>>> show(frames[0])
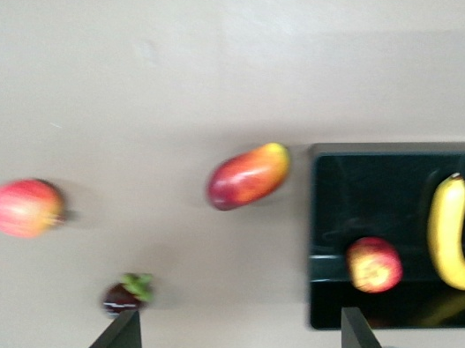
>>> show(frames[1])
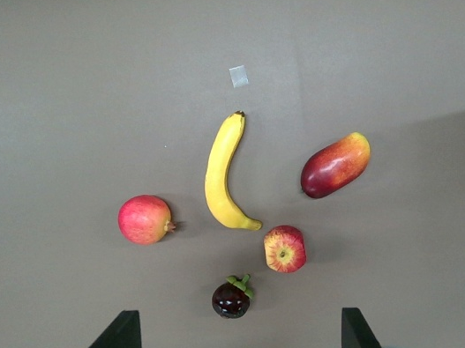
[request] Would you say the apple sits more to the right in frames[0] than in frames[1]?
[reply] yes
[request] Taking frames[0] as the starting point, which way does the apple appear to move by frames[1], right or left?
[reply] left
